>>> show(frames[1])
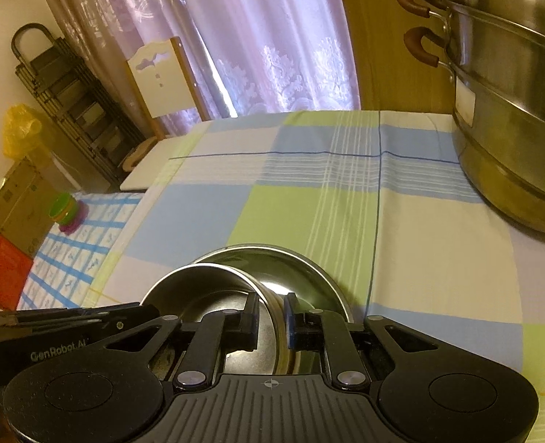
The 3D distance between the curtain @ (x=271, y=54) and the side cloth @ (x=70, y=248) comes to 133.2 centimetres.
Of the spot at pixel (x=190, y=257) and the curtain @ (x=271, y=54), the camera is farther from the curtain @ (x=271, y=54).
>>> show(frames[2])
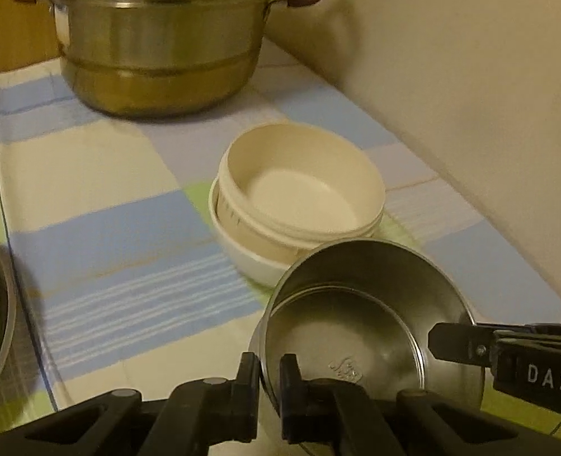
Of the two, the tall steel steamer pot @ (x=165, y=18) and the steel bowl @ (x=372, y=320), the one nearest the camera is the steel bowl.
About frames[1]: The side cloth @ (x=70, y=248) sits 97.1 centimetres from the camera.
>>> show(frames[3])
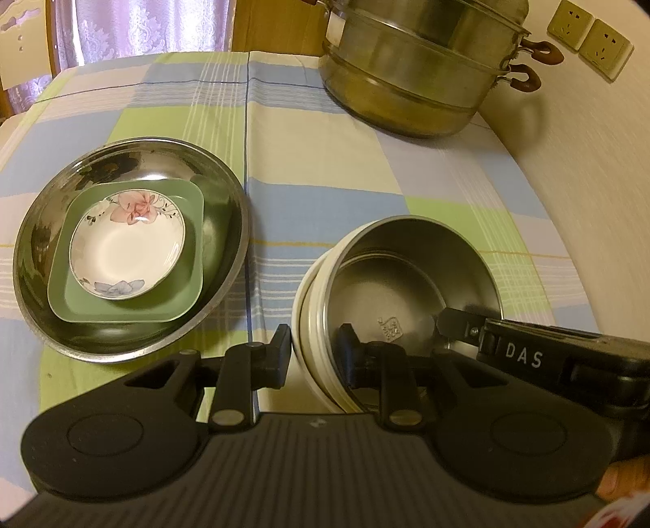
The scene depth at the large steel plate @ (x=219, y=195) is 24.9 centimetres.
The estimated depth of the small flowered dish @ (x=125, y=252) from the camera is 22.1 centimetres.
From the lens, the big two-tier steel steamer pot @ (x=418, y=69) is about 29.2 centimetres away.
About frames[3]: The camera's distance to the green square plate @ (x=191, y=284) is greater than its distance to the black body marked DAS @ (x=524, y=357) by 12.4 centimetres.
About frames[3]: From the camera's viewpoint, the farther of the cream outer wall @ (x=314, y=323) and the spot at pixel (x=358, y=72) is the spot at pixel (x=358, y=72).
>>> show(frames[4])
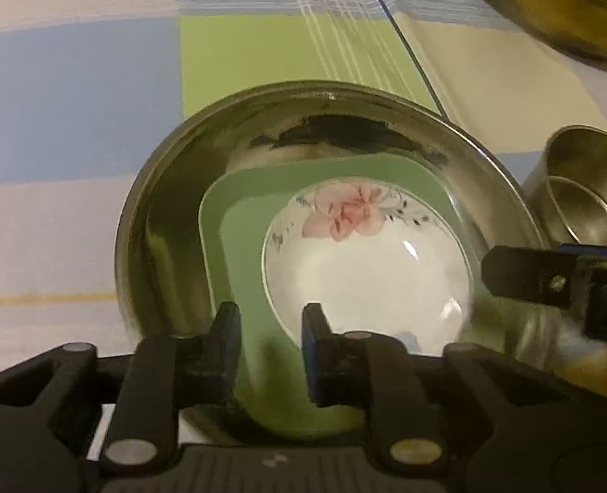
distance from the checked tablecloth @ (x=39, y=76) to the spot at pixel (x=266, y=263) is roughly 21.0 centimetres
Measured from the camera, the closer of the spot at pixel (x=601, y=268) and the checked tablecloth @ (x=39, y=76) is the spot at pixel (x=601, y=268).
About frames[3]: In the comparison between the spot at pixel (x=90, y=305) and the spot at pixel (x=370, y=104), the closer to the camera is the spot at pixel (x=90, y=305).
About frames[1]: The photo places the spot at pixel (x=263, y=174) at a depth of 40.8 centimetres.
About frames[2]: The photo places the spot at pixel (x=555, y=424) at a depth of 28.5 centimetres.
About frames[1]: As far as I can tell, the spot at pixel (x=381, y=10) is 29.6 centimetres from the camera.
